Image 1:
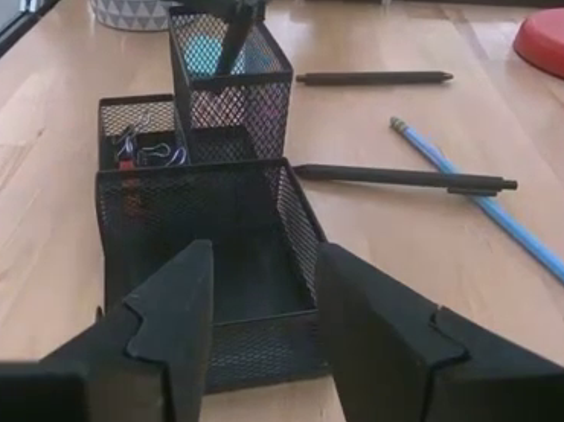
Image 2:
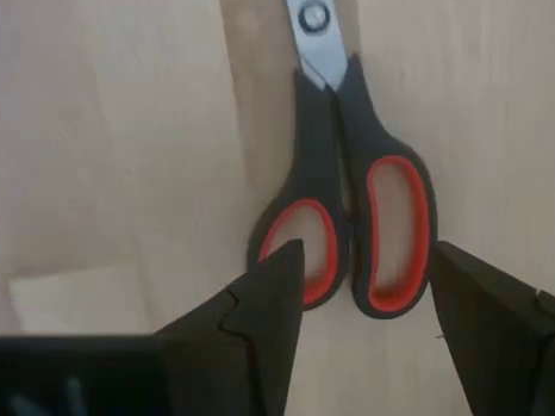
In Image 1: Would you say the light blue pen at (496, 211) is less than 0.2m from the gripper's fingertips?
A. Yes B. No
B.
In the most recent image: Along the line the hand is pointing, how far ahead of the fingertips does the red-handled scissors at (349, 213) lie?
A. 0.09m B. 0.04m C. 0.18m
B.
